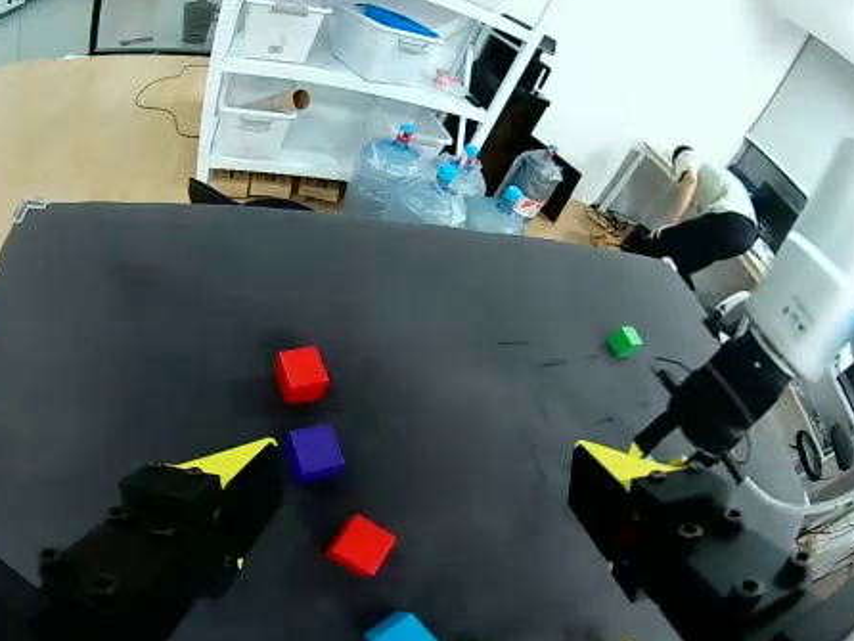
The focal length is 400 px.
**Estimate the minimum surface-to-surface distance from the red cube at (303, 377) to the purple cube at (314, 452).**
around 1.1 inches

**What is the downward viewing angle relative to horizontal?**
around 44 deg

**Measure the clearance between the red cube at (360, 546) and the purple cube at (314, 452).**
around 1.3 inches

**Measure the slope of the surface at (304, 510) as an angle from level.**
around 0 deg

